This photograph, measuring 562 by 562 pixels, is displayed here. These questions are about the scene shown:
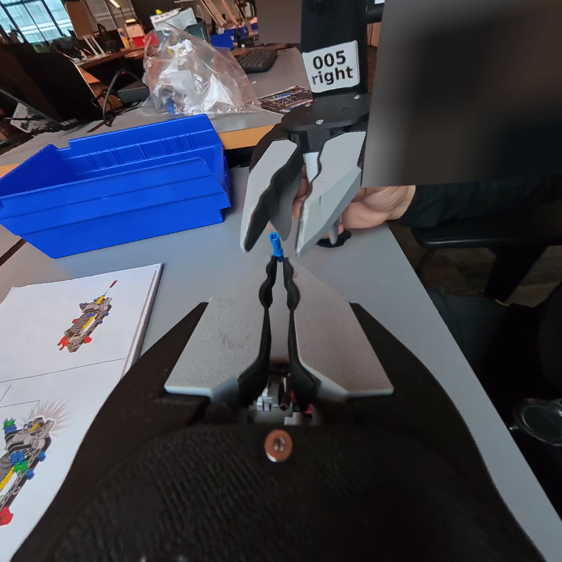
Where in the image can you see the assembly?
(275, 398)

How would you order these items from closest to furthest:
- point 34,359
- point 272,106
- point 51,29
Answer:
point 34,359, point 272,106, point 51,29

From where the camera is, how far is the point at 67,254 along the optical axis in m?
0.35

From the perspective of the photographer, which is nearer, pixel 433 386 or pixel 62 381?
pixel 433 386

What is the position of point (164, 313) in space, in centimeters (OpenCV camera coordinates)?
(-13.0, 3.6, 26.3)

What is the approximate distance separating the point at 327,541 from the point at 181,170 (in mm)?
336

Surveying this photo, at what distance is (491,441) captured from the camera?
15.6 centimetres

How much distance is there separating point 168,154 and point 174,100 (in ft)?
0.42

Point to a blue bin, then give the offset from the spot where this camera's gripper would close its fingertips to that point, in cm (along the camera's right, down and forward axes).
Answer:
[115, 188], offset (-20.5, -10.0, 14.1)

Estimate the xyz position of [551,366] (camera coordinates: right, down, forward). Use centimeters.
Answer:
(23.4, 7.4, 20.4)

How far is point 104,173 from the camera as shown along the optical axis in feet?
1.48

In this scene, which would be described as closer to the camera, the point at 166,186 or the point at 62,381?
the point at 62,381

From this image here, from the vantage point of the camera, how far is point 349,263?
27.8 cm

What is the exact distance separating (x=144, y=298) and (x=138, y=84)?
87.4 centimetres

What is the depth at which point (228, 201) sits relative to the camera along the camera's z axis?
13.23 inches

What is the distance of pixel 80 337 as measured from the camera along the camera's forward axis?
24.8 centimetres

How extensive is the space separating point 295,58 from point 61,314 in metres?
1.21

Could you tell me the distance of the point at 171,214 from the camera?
1.111ft

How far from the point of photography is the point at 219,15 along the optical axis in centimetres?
214.5

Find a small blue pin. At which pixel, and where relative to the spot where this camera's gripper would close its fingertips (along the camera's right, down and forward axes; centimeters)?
[276,243], offset (-0.2, -0.6, -1.8)
